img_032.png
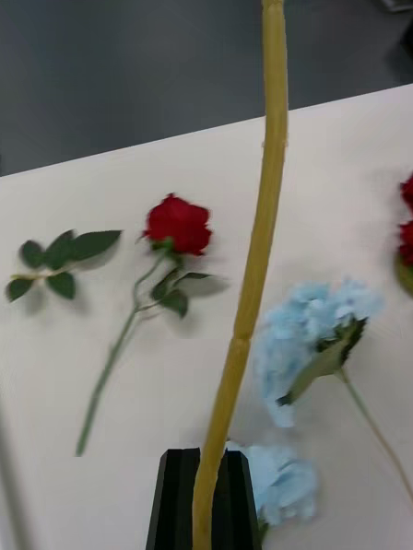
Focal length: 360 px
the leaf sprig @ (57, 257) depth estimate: 45.0 centimetres
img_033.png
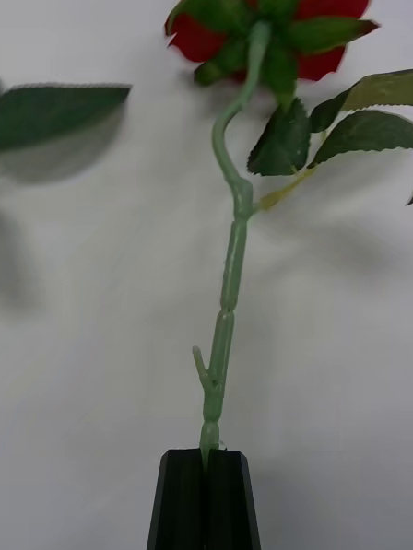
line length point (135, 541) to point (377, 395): 11.2 centimetres
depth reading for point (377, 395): 15.4 centimetres
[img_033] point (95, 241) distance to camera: 16.1 centimetres
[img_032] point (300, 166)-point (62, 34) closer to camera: Point (300, 166)
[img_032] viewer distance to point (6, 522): 33.8 centimetres
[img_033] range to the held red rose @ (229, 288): 16.1 centimetres
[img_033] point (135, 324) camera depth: 15.2 centimetres
